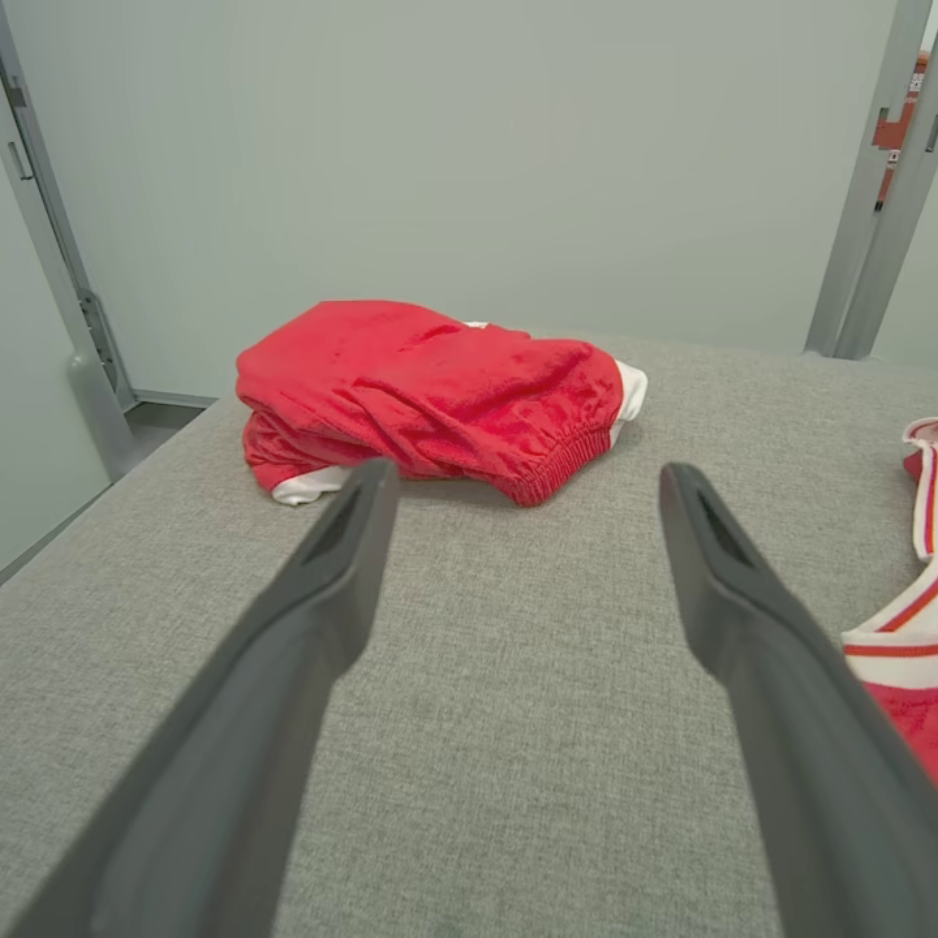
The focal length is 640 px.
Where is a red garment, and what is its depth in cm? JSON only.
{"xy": [371, 382], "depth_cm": 30.5}
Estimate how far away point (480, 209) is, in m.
0.73
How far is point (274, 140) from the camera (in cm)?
73.3
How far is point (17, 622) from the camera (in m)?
0.26
